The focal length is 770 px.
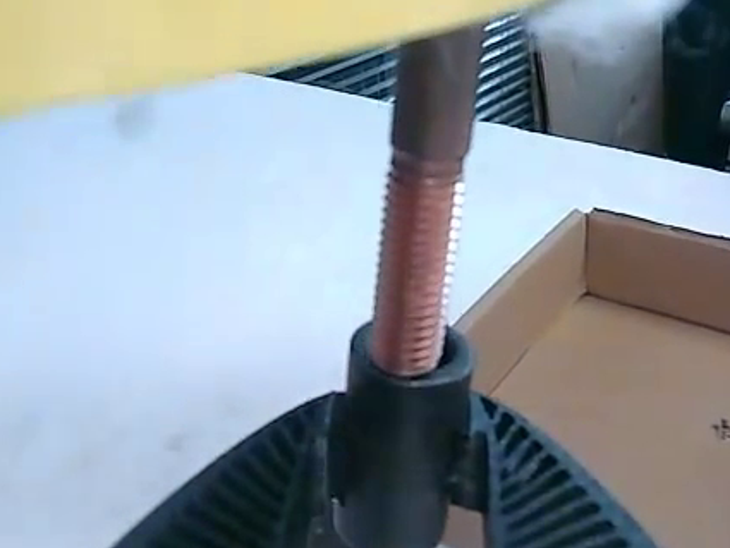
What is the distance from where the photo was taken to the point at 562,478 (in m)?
0.104

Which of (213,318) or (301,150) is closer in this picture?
(213,318)

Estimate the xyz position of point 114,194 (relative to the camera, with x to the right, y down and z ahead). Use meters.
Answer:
(-0.152, -0.048, 0.486)

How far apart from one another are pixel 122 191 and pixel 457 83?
0.432m

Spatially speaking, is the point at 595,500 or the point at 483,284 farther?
the point at 483,284

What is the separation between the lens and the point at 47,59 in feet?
0.177

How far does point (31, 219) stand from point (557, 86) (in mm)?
897

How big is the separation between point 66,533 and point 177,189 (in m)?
0.269

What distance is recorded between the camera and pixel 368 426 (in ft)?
0.372

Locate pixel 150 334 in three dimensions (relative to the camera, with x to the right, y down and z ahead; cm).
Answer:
(-9.5, 2.7, 35.2)

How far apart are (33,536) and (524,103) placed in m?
1.022

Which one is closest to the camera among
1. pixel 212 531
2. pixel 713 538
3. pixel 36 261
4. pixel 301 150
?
pixel 212 531

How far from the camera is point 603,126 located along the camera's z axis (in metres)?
1.329

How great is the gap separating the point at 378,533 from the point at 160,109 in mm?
556

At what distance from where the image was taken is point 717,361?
291 millimetres

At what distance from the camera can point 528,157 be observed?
48.2 cm

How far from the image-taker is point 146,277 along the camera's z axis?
1.298 feet

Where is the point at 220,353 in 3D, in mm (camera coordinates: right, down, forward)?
(-61, 34, 335)

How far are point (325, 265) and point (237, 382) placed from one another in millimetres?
95

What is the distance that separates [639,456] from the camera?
0.833 feet

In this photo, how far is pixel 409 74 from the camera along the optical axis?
91mm

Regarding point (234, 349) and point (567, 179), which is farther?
point (567, 179)

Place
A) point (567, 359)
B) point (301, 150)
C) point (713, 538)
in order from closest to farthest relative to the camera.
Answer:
point (713, 538) < point (567, 359) < point (301, 150)
